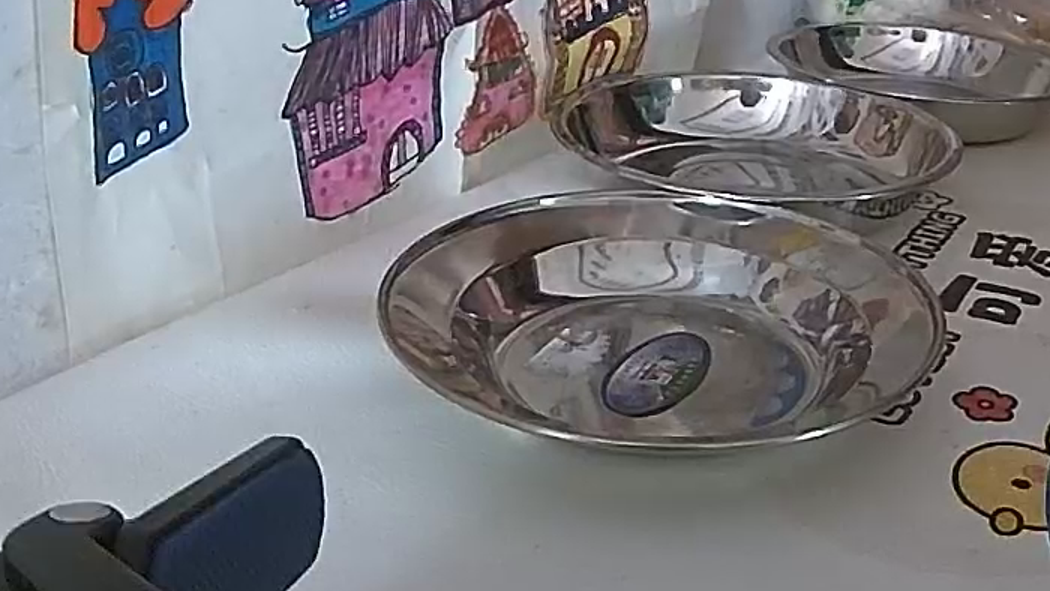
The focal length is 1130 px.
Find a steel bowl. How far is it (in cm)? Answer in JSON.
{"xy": [584, 318], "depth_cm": 35.1}
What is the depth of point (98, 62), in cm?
28.8
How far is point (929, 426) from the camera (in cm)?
30.3
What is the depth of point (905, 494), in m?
0.27
